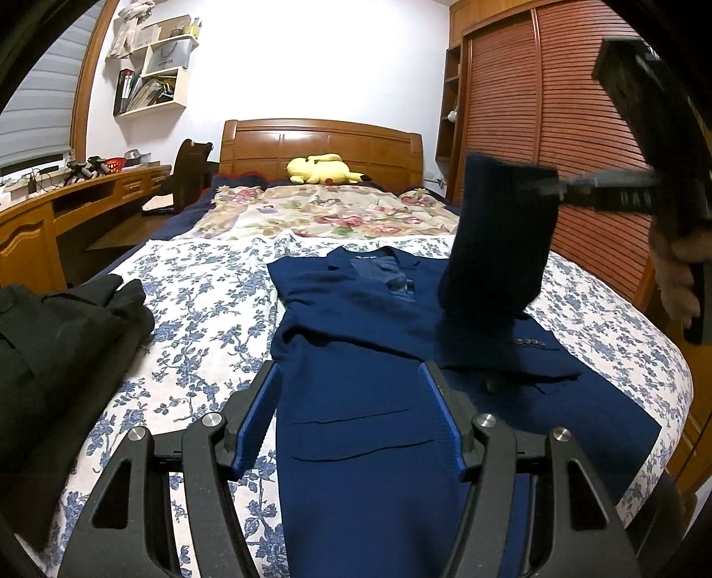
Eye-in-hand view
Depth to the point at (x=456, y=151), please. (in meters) Roughly 1.429m.
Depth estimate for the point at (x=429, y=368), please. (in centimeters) The depth is 10.3cm.
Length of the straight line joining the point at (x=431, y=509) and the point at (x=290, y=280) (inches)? About 14.5in.
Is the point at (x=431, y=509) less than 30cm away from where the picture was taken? yes
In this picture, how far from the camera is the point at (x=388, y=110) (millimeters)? Its depth is about 1588mm.
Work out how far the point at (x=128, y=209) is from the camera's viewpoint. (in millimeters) The depth is 1073mm.
